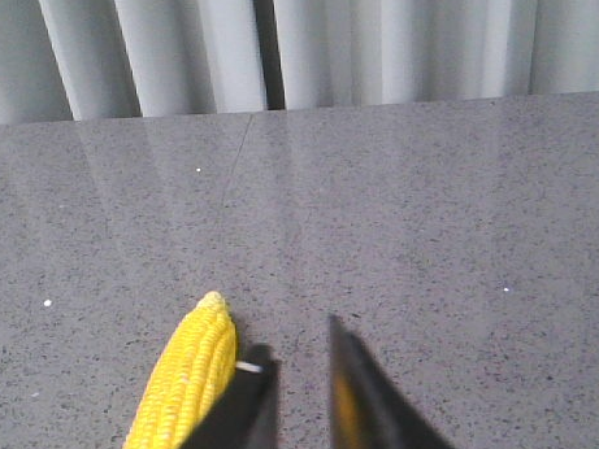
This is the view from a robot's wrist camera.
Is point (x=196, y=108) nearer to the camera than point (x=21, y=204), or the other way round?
point (x=21, y=204)
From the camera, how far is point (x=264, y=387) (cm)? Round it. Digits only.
9
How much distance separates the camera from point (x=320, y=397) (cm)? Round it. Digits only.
38
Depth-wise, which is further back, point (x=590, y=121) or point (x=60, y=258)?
point (x=590, y=121)
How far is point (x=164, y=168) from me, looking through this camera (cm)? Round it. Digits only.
65
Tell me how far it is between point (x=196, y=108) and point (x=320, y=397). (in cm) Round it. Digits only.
50
